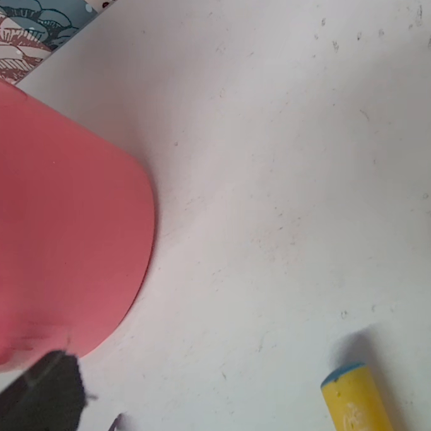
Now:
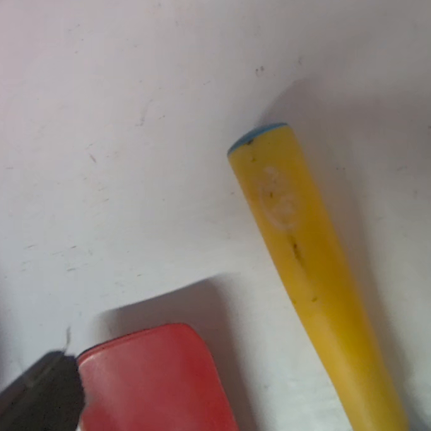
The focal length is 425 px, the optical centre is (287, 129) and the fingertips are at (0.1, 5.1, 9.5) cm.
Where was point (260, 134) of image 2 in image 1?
[344, 373]
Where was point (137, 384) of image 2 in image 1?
out of view
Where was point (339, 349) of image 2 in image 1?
out of view
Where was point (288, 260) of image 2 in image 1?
out of view
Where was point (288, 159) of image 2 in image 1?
[365, 396]
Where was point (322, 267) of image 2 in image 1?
out of view
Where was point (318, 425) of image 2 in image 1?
out of view
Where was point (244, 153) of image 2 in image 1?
[332, 388]
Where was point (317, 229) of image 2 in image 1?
out of view
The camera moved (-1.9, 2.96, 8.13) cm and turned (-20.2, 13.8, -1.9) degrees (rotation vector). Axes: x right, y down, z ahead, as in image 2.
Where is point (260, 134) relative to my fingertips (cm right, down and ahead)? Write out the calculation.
In image 1: (344, 373)
Lens distortion: small, but non-square pixels can throw off triangulation
Depth: about 14.5 cm
Right of the camera = (x - centre x) * depth / focal length = (260 - 287) * 14.5 / 425 = -0.9 cm
Down from the camera = (y - centre y) * depth / focal length = (134 - 129) * 14.5 / 425 = 0.2 cm
Offset = (right, down, depth) - fingertips = (-0.9, 0.2, 14.5) - (0.1, 5.1, 9.5) = (-1.0, -4.9, 5.0) cm
Between the fingers? no
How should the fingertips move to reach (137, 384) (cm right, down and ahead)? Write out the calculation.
In image 1: out of view, so can't triangulate
Depth: about 16.3 cm
Right of the camera: about -5.8 cm
Down from the camera: about 9.1 cm
Offset = (right, down, depth) - fingertips = (-5.8, 9.1, 16.3) - (0.1, 5.1, 9.5) = (-5.9, 4.0, 6.8) cm
Between the fingers? no
